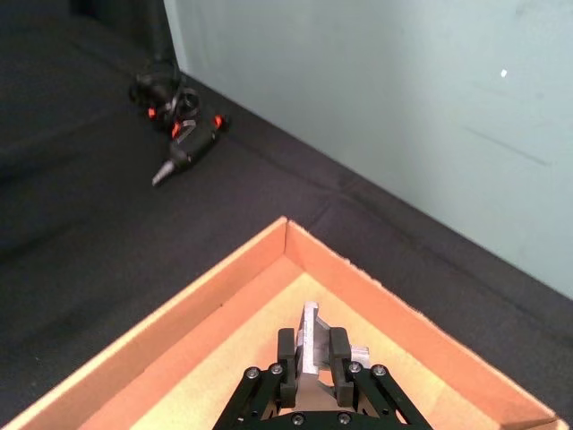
<question>Of the spot at pixel [166, 38] and the silver angle iron @ [309, 334], which lies nearer to the camera?</question>
<answer>the silver angle iron @ [309, 334]</answer>
<question>How much distance separates the camera from the spot at pixel [391, 257]?</question>
<answer>29.3 cm</answer>
<question>Find the distance between the spot at pixel [206, 283] and the camera.</question>
<answer>22.3 cm</answer>
